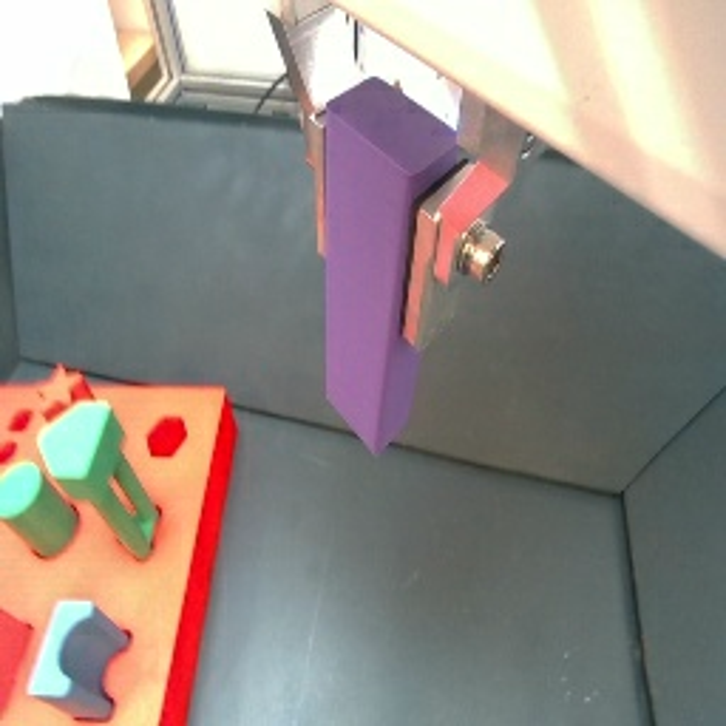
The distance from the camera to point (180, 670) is 12 in.
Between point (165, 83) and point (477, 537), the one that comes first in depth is point (477, 537).
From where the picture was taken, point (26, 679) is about 12 in away.
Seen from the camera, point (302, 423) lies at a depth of 18 in.
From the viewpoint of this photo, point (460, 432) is 16 in away.
